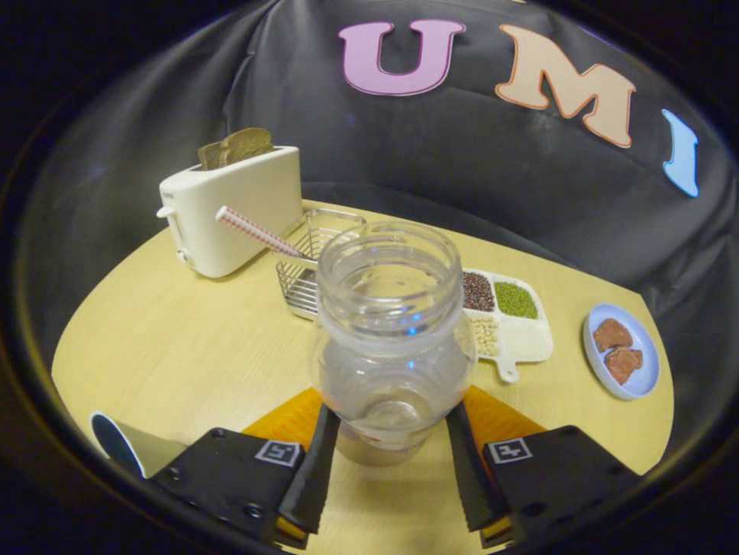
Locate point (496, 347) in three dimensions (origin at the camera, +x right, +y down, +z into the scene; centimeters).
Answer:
(13.3, 8.4, 23.3)

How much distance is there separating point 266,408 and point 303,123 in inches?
30.00

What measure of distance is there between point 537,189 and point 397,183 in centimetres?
34.7

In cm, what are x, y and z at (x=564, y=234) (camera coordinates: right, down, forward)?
(46.6, -12.7, 47.0)

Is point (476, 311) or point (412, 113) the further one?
point (412, 113)

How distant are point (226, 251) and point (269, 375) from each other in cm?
20.7

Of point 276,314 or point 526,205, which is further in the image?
point 526,205

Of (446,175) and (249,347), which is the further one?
(446,175)

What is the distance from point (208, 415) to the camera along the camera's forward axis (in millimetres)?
176

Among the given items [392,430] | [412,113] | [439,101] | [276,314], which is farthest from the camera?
[412,113]

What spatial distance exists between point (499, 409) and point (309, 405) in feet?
0.31

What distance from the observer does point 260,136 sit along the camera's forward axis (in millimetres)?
329

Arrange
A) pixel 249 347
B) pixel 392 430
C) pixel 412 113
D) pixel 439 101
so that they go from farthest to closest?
pixel 412 113, pixel 439 101, pixel 249 347, pixel 392 430

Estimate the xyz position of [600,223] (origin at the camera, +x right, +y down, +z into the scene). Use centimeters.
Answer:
(53.5, -15.9, 39.6)

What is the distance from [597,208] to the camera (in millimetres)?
381

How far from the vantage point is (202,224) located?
0.881ft

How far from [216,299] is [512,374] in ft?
1.23

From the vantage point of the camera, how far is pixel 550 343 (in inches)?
9.32

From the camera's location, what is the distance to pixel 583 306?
308mm

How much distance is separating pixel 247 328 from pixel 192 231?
0.551ft

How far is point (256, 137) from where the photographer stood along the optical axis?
12.70 inches

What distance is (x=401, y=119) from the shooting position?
483 mm

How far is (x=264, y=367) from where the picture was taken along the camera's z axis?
0.752 feet
